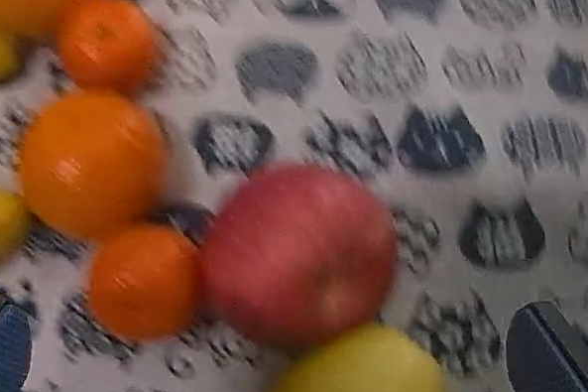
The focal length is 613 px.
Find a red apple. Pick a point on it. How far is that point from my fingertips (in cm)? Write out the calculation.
Where the fingertips would meet: at (272, 310), depth ≈ 12.9 cm
Red apple: at (300, 254), depth ≈ 19.8 cm
Forward = object depth - fingertip depth = 19.8 - 12.9 = 6.9 cm
Right of the fingertips ≈ 1.0 cm
Down from the fingertips ≈ 0.0 cm
Straight-line distance = √(forward² + right² + down²) = √(6.9² + 1.0² + 0.0²) = 7.0 cm
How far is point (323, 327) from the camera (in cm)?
20.7
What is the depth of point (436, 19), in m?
0.31
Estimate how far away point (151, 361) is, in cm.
24.6
